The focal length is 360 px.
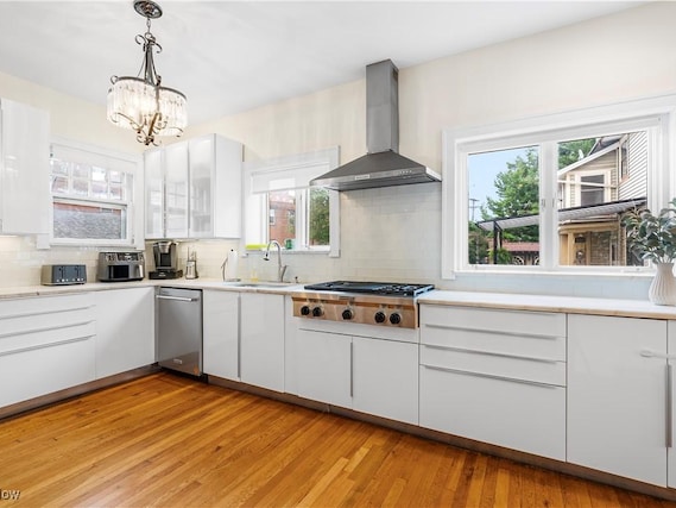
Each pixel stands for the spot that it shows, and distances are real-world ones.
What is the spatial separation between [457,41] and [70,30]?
8.77 ft

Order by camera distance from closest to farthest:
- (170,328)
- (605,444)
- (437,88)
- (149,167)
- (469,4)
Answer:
(605,444)
(469,4)
(437,88)
(170,328)
(149,167)

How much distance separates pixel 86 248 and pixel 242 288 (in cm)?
188

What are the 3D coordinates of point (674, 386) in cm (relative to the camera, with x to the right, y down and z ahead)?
(157, 62, 169)

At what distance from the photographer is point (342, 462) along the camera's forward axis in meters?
2.03

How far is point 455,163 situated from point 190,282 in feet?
8.84

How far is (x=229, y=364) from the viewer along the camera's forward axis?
9.94 feet

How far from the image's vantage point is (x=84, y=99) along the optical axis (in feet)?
11.5

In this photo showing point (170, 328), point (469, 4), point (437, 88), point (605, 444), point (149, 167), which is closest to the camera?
point (605, 444)

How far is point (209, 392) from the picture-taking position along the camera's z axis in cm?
306

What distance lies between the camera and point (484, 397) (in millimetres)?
2075

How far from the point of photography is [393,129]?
283cm

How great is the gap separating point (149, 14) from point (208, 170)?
4.88 ft

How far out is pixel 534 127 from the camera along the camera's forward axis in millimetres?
2445

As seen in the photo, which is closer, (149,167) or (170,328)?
(170,328)

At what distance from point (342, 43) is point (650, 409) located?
2812 millimetres

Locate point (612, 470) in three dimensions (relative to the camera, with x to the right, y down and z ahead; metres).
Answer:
(1.37, 1.08, 1.79)

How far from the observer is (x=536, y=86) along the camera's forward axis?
2451 millimetres

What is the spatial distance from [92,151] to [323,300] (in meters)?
2.95

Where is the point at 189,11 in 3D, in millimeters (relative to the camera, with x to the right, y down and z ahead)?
(-924, -1506, 2202)

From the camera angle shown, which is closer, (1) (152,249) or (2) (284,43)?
(2) (284,43)

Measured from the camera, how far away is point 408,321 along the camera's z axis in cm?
223

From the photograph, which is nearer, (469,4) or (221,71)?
(469,4)
